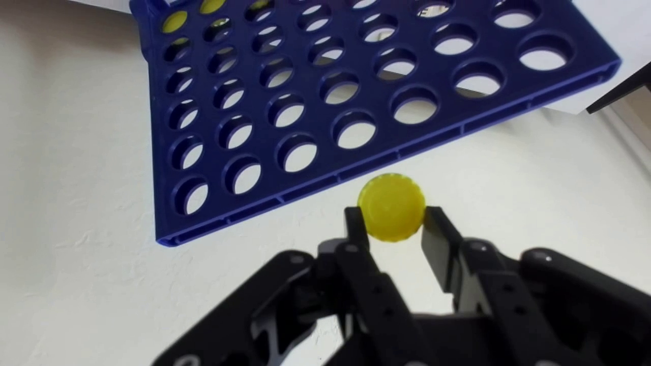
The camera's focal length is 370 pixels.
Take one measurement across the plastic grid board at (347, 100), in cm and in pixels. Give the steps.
Physical span ≈ 26.9 cm
Edge pixels: (151, 123), (616, 71)
Span in pixels = √((616 - 151)² + (123 - 71)²) = 468 px
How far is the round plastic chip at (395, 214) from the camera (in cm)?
16.3
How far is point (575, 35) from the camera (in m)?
0.183
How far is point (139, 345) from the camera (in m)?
0.266
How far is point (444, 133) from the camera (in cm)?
19.5
